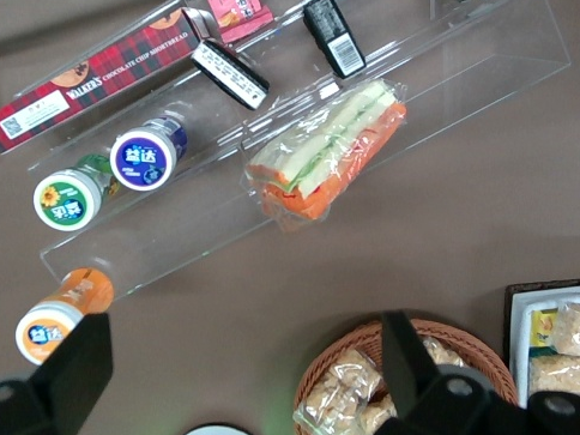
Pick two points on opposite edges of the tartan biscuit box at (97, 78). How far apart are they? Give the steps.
Physical size ~ 4.4 cm
Opposite edges: (85, 55), (107, 97)
Apparent size = sqrt((107 - 85)**2 + (97 - 55)**2) = 47 px
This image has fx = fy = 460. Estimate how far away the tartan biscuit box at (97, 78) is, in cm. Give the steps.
Depth = focal length * physical size / apparent size = 460 * 4.4 / 47 = 43.1 cm
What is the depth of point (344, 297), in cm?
62.4
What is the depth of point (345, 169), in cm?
34.6
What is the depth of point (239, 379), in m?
0.659
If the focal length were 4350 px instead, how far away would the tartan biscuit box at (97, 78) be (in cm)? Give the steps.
Depth = focal length * physical size / apparent size = 4350 * 4.4 / 47 = 407.2 cm
